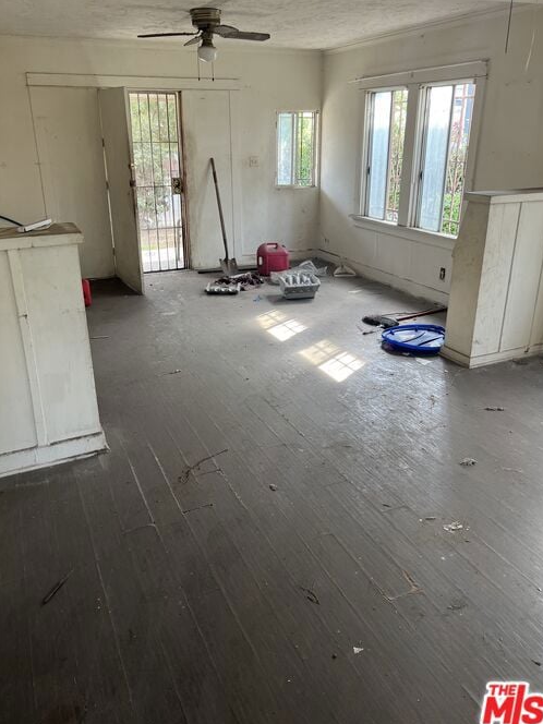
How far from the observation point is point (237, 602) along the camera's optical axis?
7.02 feet

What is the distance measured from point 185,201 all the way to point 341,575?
220 inches

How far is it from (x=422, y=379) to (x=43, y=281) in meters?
2.61

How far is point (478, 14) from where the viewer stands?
462cm

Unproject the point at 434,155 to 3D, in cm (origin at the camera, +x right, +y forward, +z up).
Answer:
(159, 546, 202)

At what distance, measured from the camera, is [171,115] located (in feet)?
22.1

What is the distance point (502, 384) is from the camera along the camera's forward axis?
3986 millimetres

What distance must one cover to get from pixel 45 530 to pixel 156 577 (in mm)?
628

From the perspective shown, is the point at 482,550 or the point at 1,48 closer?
the point at 482,550

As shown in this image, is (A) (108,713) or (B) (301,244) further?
(B) (301,244)

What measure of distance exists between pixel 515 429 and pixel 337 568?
1675 millimetres

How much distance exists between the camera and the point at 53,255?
270cm

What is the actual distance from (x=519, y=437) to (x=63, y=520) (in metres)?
2.51

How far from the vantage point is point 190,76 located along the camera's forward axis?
253 inches

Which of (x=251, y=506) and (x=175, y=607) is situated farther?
(x=251, y=506)

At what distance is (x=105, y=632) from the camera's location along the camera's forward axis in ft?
6.62

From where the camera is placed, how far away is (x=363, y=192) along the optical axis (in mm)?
6685

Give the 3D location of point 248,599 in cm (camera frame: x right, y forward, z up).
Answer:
(-9, 215, -90)

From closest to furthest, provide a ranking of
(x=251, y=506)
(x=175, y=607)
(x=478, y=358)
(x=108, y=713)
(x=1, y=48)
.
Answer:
(x=108, y=713) → (x=175, y=607) → (x=251, y=506) → (x=478, y=358) → (x=1, y=48)

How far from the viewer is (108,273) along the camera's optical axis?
6.92 meters

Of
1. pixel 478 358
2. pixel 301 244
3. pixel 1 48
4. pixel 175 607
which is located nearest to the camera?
pixel 175 607

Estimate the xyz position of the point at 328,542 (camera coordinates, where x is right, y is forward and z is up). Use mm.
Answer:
(247, 2444, -779)

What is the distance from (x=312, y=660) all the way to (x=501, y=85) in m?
4.52
